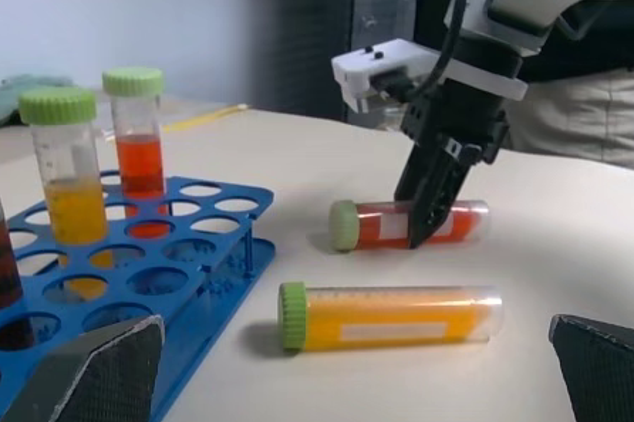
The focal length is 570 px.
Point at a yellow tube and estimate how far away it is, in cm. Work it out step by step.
Pixel: (411, 316)
Edge pixels: (279, 316), (499, 316)
Size in the image = 499 - 279 = 220 px
Real size ≈ 11.6 cm
Depth = focal length * real size / size in the image = 570 * 11.6 / 220 = 30.1 cm
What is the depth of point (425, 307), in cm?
28.7
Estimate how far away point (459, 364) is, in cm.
28.0
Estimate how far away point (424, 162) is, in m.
0.377
